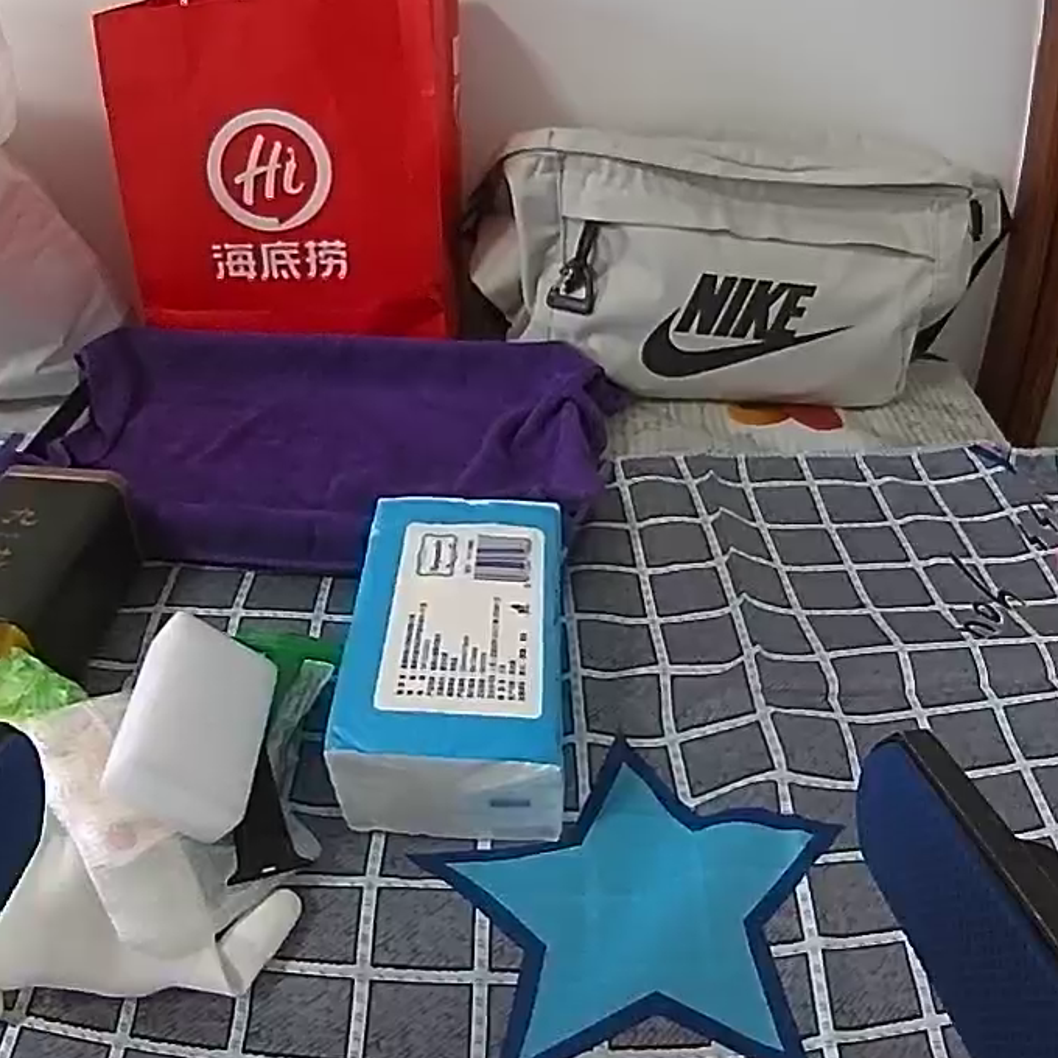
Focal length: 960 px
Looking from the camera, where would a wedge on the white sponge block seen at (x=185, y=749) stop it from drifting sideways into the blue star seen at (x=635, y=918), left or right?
right

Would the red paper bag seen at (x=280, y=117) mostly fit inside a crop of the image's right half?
no

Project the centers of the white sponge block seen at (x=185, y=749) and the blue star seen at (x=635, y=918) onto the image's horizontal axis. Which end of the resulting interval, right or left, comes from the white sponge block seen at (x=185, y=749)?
left

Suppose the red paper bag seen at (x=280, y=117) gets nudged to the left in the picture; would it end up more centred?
no

